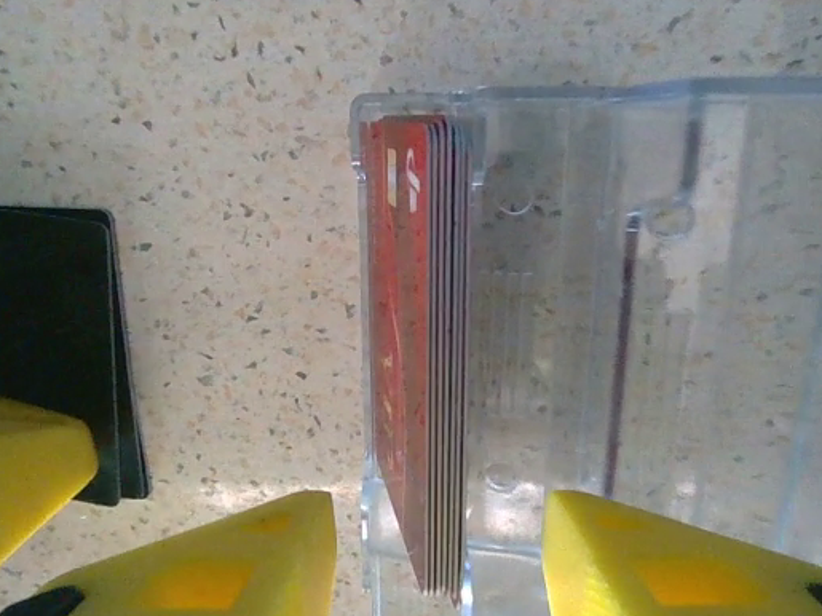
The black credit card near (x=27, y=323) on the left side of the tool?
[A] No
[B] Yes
[B] Yes

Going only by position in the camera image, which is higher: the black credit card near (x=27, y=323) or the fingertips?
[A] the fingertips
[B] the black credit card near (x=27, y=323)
[B] the black credit card near (x=27, y=323)

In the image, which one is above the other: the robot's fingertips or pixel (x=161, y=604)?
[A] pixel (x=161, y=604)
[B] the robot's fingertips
[B] the robot's fingertips

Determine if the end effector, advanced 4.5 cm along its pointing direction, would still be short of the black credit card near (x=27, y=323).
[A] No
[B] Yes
[B] Yes

